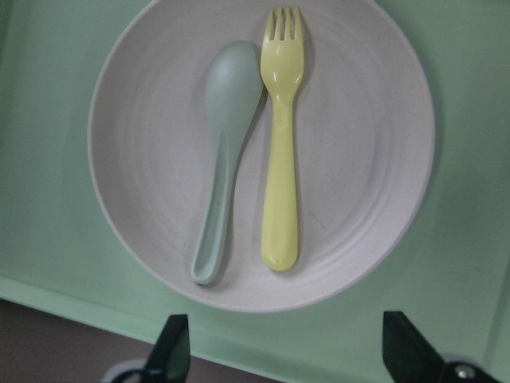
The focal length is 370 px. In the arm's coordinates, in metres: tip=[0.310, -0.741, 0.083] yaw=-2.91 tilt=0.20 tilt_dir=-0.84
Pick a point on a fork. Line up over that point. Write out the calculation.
Fork: at (282, 57)
Going straight down, the gripper lands at: (287, 299)
Offset right in the image ≈ 0.001 m
Offset up in the image ≈ 0.142 m
Image right, in the arm's axes = (cos(yaw), sin(yaw)) = (cos(-2.91), sin(-2.91)) = (-0.973, -0.230)
Image up, in the arm's axes = (-sin(yaw), cos(yaw)) = (0.230, -0.973)
Move = offset right × image right + offset up × image up = 0.001 × (-0.973, -0.230) + 0.142 × (0.230, -0.973) = (0.032, -0.138) m
New position = tip + move = (0.310, -0.741) + (0.032, -0.138) = (0.342, -0.879) m
Distance to move = √(0.032² + (-0.138)²) = 0.142 m
Already lined up (within 0.02 m)? 0.142 ≥ 0.02, so no
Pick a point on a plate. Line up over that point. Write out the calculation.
Plate: at (363, 120)
Going straight down, the gripper lands at: (287, 299)
Offset right in the image ≈ 0.050 m
Offset up in the image ≈ 0.105 m
Image right, in the arm's axes = (cos(yaw), sin(yaw)) = (cos(-2.91), sin(-2.91)) = (-0.973, -0.230)
Image up, in the arm's axes = (-sin(yaw), cos(yaw)) = (0.230, -0.973)
Move = offset right × image right + offset up × image up = 0.050 × (-0.973, -0.230) + 0.105 × (0.230, -0.973) = (-0.024, -0.114) m
New position = tip + move = (0.310, -0.741) + (-0.024, -0.114) = (0.286, -0.855) m
Distance to move = √((-0.024)² + (-0.114)²) = 0.116 m
Already lined up (within 0.02 m)? 0.116 ≥ 0.02, so no
